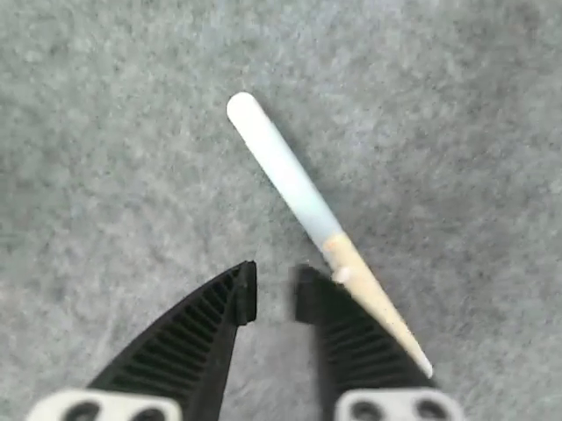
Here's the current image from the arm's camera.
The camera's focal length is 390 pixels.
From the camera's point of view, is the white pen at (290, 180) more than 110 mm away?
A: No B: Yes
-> B
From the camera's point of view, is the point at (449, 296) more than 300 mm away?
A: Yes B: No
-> B
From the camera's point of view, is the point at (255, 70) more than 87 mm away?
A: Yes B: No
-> A
